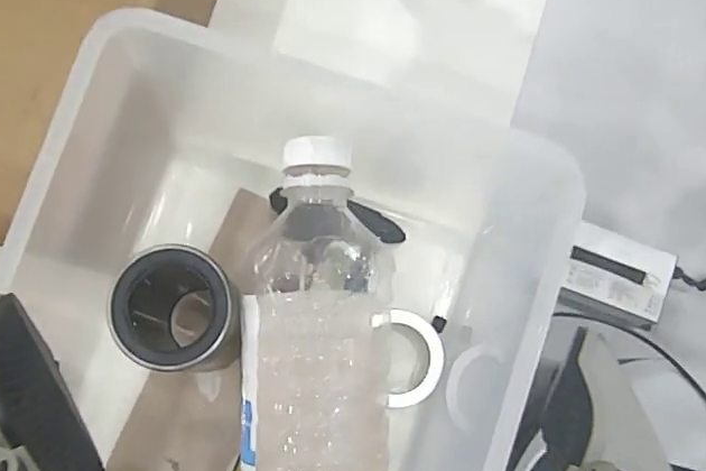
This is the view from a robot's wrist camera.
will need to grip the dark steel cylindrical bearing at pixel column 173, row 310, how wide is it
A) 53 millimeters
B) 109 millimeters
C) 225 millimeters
A
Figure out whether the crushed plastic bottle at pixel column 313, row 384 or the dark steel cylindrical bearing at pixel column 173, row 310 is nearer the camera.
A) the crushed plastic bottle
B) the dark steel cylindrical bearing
A
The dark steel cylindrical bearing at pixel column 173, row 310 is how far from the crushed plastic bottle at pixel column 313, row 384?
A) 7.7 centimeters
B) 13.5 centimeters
A
